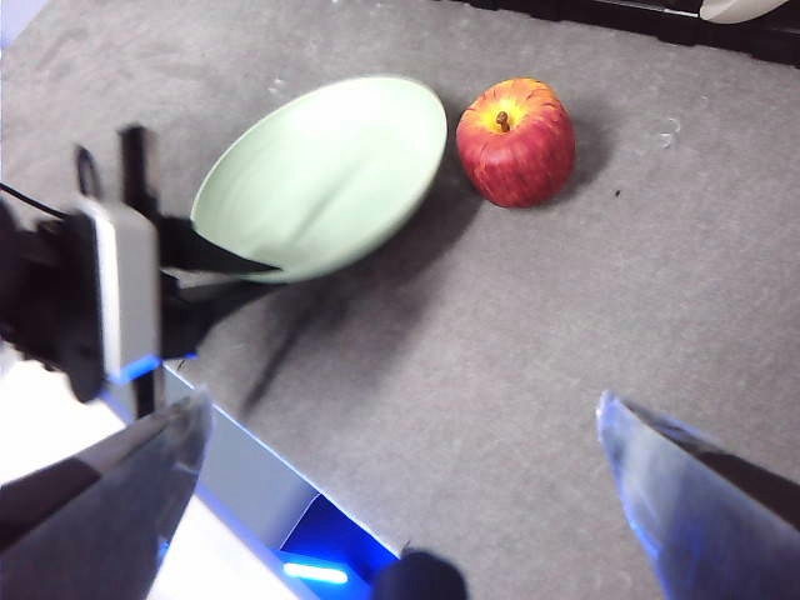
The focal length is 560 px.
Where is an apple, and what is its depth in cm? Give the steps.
Location: (515, 134)
Endpoints: (484, 93), (551, 196)
Size in the image = √((551 − 484)² + (196 − 93)²) = 123 px
Actual size ≈ 7.5 cm
Distance = focal length × actual size / size in the image = 560 × 7.5 / 123 = 34.1 cm
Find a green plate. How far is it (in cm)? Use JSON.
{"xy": [318, 184], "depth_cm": 42.4}
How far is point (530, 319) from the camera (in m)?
0.345
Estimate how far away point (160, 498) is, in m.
0.102
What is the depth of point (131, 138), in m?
0.275
